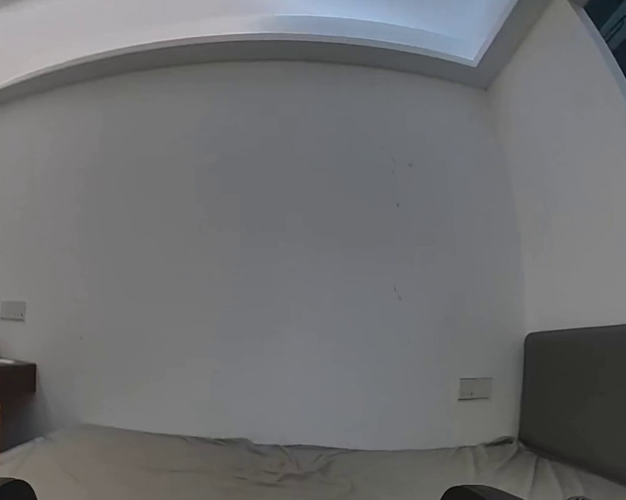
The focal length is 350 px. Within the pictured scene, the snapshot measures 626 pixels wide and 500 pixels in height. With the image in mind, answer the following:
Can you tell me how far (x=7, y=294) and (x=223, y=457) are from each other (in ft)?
4.419

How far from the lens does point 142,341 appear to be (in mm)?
1277

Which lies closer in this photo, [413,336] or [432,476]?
[432,476]

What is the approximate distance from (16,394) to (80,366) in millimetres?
342

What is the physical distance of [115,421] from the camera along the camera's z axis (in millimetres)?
1169

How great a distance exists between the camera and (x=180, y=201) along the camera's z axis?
1.452m

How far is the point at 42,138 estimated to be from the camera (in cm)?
148.4

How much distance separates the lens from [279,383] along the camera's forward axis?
1.295 meters

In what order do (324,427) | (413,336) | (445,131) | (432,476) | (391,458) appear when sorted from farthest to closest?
(445,131)
(413,336)
(324,427)
(391,458)
(432,476)

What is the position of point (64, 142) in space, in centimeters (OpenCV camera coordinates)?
(-127.2, -64.5, 148.6)

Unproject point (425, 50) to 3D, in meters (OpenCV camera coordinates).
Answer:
(0.643, -1.083, 1.666)

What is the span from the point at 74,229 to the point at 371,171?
141.1cm

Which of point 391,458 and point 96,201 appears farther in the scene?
point 96,201

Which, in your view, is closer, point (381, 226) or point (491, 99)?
point (381, 226)

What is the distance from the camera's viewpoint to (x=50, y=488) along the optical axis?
1.757 ft

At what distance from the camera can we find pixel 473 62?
1678 millimetres

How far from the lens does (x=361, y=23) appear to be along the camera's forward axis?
1730mm

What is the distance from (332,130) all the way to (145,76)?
1049mm

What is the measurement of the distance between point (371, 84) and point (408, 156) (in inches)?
17.86

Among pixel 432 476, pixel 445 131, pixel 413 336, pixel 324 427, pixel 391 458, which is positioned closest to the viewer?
pixel 432 476

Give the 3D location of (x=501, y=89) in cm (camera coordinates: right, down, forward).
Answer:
(107.7, -91.6, 168.2)

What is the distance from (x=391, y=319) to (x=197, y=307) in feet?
2.635

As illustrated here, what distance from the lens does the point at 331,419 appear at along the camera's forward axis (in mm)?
1278
